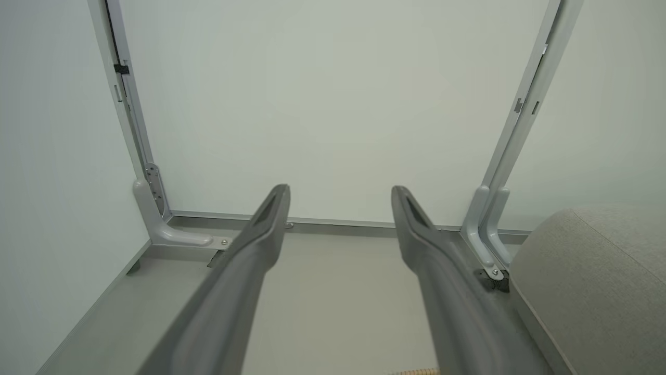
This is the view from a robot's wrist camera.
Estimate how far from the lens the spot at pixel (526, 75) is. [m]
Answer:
0.626 metres.
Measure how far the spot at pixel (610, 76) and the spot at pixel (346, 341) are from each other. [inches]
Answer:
37.1 inches.
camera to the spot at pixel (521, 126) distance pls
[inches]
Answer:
27.2 inches.
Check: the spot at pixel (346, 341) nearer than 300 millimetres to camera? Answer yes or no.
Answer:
No.
